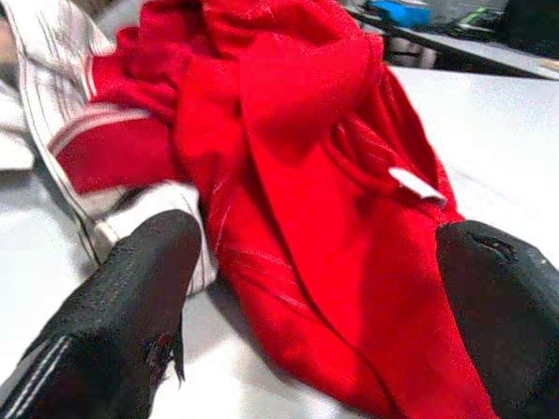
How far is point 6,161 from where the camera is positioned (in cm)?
22.3

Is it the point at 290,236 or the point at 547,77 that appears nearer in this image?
the point at 290,236

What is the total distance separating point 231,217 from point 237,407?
7.6 cm

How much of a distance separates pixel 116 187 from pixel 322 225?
98 mm

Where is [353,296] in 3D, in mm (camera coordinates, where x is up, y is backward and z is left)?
(-38, -167, -32)

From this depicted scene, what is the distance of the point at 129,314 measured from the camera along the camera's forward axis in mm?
63

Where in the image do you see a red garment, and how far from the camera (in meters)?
(303, 168), 0.206 meters

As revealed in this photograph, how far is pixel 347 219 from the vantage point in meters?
0.203

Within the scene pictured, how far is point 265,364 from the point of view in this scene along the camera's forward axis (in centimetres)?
15.2

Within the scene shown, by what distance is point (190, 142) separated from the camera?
0.166 meters

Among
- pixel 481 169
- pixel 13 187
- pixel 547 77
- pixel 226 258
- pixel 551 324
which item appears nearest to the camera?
pixel 551 324

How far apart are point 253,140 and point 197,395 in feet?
0.351

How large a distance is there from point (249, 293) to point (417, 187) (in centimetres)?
9.6

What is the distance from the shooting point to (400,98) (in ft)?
0.782

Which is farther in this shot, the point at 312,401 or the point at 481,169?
the point at 481,169

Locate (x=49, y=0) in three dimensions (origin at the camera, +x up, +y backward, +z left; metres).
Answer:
(0.173, -0.320, 0.190)

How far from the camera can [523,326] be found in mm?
66

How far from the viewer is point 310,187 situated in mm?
204
